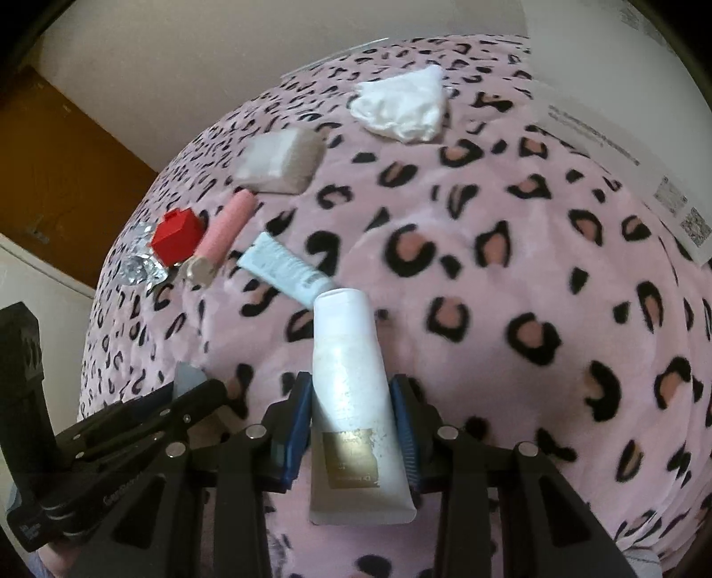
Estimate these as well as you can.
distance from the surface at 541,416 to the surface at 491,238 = 10.5cm.
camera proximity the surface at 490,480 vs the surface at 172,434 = The surface at 490,480.
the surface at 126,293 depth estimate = 33.3cm.
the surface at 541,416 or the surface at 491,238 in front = The surface at 541,416.
